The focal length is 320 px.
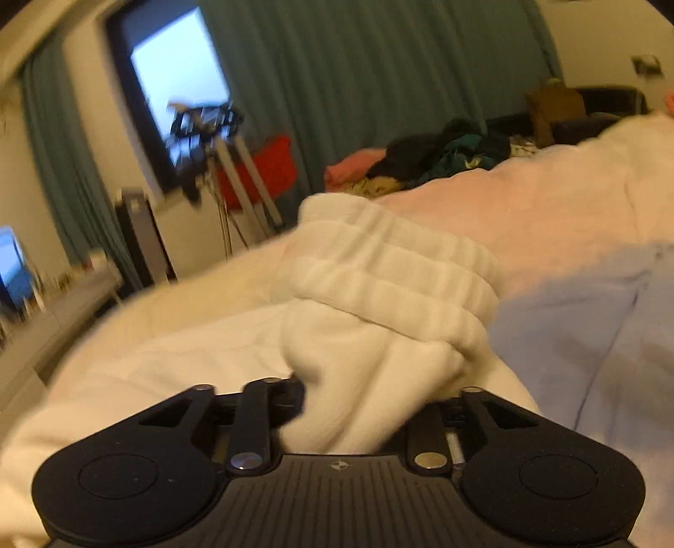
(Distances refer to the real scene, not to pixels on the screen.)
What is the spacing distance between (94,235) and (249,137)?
1.24 meters

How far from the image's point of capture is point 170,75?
1342 millimetres

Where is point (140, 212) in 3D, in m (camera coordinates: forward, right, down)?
(1.016, -0.762, -0.302)

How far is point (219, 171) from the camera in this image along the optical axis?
3.245ft

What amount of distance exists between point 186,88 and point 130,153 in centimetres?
51.0

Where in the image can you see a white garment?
[379, 304]

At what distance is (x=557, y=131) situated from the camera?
70.3 centimetres

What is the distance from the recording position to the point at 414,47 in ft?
3.68

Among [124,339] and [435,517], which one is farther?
[124,339]

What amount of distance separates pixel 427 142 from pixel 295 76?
0.71 metres

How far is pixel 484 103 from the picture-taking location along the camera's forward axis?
1.24m

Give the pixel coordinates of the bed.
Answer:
[590,320]

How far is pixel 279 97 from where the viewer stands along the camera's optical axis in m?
1.25

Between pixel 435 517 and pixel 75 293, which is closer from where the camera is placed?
pixel 435 517

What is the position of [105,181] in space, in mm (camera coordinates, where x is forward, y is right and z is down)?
(1509, -1481, -696)

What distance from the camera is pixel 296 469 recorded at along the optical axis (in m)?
0.06

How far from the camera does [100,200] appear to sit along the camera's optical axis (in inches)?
59.01

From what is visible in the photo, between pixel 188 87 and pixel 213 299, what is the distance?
66.45 inches

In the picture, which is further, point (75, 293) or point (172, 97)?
point (172, 97)
